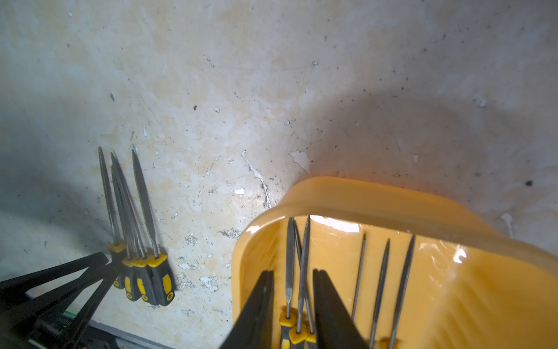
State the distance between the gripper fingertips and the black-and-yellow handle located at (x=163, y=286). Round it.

Close to 21 centimeters.

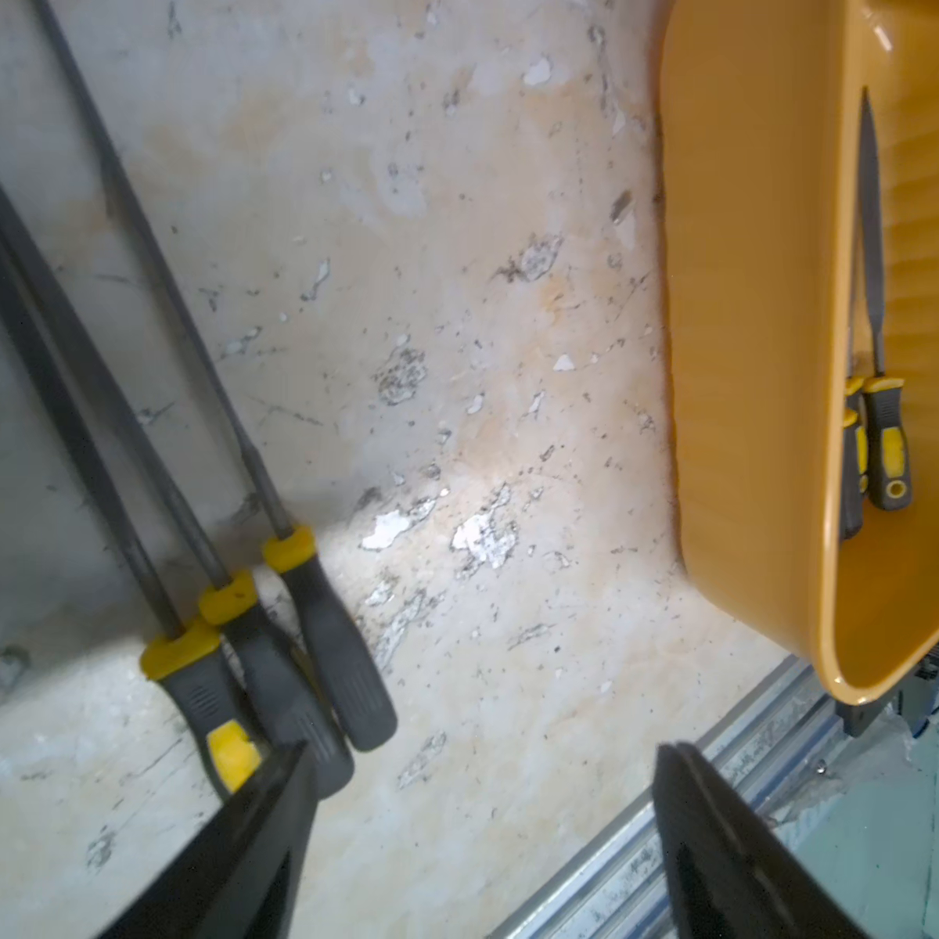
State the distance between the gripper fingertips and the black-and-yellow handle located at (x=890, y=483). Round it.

Close to 25 centimeters.

